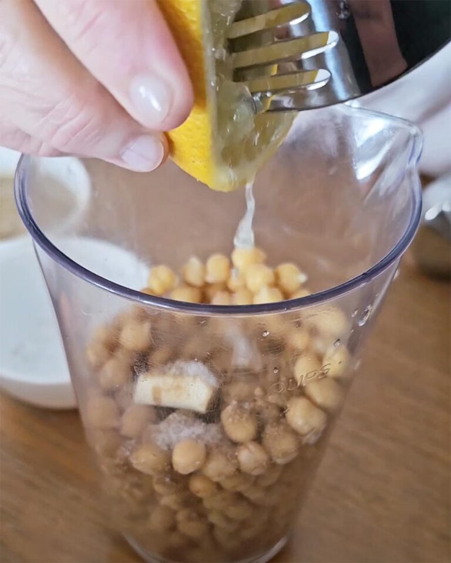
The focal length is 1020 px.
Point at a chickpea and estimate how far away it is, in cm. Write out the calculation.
Location: (305, 417)
Edge pixels: (288, 402), (322, 431)
Span in pixels = sqrt((322 - 288)**2 + (431 - 402)**2) = 45 px
True span ~ 1.1 cm
Depth = focal length * true span / span in pixels = 1020 * 1.1 / 45 = 24.9 cm
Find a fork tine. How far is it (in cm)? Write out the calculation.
Location: (285, 50)
Edge pixels: (232, 61), (337, 38)
Span in pixels = sqrt((337 - 232)**2 + (61 - 38)**2) = 107 px
True span ~ 2.5 cm
Depth = focal length * true span / span in pixels = 1020 * 2.5 / 107 = 23.8 cm
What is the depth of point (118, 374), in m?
0.26
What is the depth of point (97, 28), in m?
0.21
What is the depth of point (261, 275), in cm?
31.5
